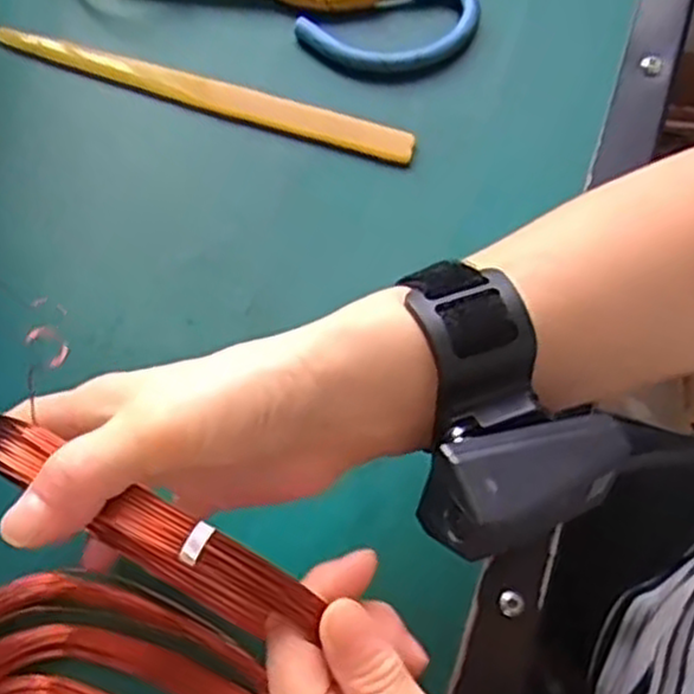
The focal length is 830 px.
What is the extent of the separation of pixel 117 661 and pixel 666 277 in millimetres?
256

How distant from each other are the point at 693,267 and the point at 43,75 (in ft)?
1.109

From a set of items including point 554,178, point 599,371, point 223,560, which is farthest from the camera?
point 554,178

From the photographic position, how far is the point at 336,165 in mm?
426

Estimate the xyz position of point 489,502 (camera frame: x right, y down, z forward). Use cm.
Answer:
(4.2, 4.8, 24.7)

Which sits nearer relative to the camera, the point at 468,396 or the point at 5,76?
the point at 468,396

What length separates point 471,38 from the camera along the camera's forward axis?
0.452m

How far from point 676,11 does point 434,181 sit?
0.528 ft

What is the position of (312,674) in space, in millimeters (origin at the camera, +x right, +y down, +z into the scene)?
(-11, 99, 239)

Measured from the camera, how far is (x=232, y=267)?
0.406 meters

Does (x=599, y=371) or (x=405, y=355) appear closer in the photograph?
(x=405, y=355)

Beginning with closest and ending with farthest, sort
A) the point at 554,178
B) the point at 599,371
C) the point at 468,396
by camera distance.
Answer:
the point at 468,396
the point at 599,371
the point at 554,178

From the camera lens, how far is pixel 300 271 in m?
0.406

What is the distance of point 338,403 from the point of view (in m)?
0.258

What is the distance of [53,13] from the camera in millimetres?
462

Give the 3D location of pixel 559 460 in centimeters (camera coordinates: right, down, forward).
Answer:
(6.7, 3.7, 26.5)

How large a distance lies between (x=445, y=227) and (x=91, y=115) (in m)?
0.193

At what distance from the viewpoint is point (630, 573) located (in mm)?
724

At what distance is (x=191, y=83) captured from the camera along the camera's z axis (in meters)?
0.435

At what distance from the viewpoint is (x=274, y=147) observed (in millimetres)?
430

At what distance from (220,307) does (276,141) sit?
94 mm

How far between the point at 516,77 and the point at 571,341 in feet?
0.678
